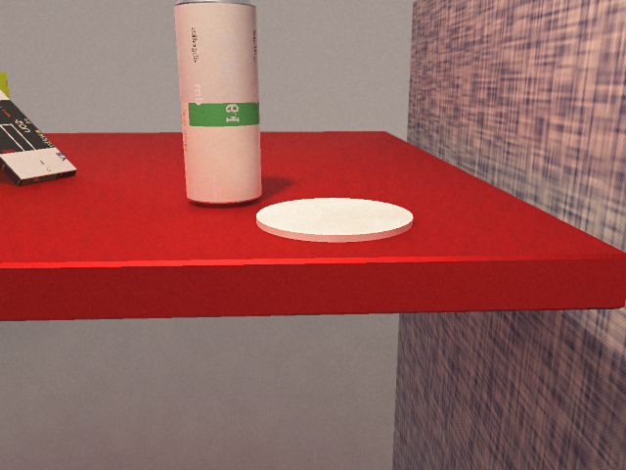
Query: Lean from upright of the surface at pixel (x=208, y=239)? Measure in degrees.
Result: ~90°
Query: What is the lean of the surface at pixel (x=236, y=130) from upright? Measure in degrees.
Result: ~0°
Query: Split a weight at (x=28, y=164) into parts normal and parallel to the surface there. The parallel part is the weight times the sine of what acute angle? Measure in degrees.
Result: ~38°
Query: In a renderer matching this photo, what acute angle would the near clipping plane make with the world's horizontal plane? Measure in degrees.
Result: ~74°
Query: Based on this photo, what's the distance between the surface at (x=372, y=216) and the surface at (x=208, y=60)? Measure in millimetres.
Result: ~142 millimeters
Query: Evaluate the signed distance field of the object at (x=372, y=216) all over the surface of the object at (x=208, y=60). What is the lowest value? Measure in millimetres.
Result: ~21 millimeters
